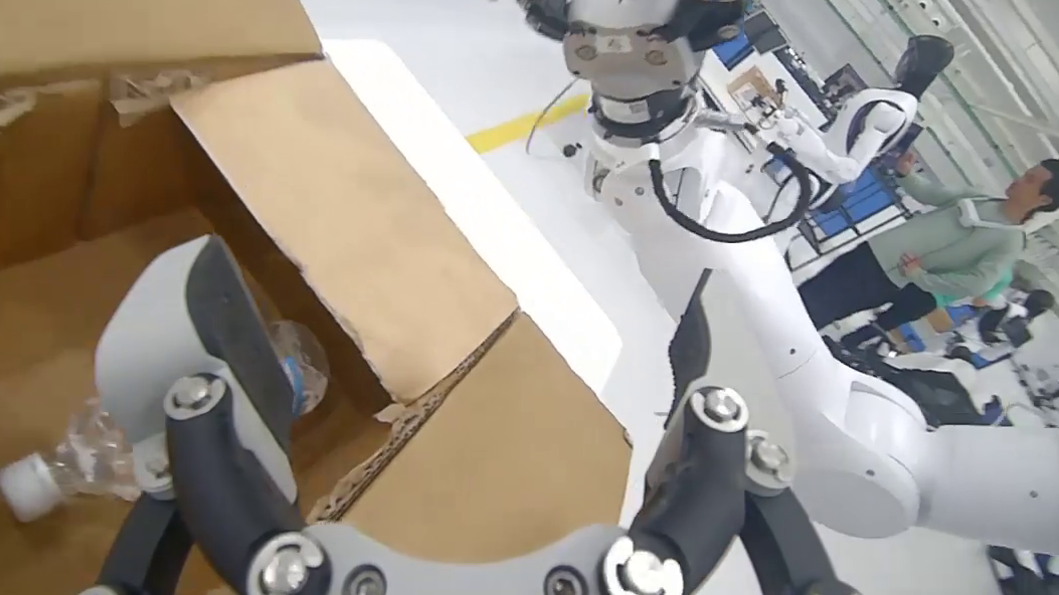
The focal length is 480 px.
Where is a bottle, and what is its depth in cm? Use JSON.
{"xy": [300, 352], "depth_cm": 34.0}
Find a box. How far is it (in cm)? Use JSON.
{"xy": [67, 75], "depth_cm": 22.4}
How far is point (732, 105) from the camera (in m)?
2.10
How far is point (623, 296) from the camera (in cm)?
229.0
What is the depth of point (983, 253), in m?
2.23
